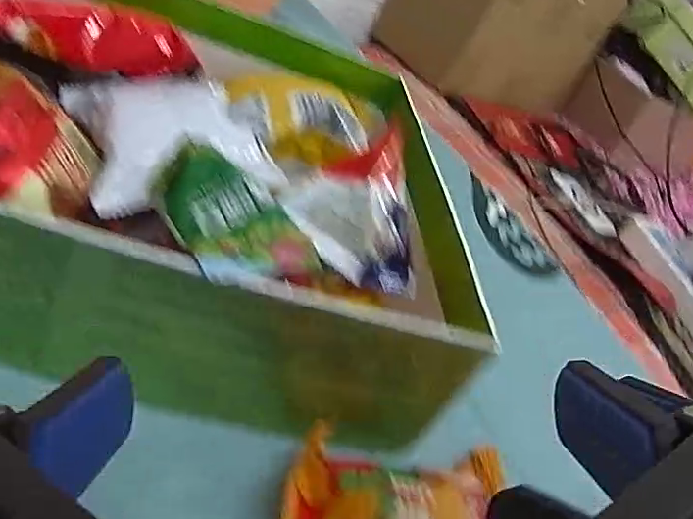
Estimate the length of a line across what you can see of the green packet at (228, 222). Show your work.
Physical span ≈ 5.0 cm
Endpoints: (176, 157), (274, 279)
Span in pixels = √((274 − 176)² + (279 − 157)²) = 156 px
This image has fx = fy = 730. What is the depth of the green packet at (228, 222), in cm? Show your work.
Distance = focal length × physical span / span in pixels = 730 × 5.0 / 156 = 23.4 cm
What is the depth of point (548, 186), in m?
0.79
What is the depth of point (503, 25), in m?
0.81
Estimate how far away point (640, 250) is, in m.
0.74
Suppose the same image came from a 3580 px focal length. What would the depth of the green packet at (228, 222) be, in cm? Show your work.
Distance = focal length × physical span / span in pixels = 3580 × 5.0 / 156 = 114.7 cm
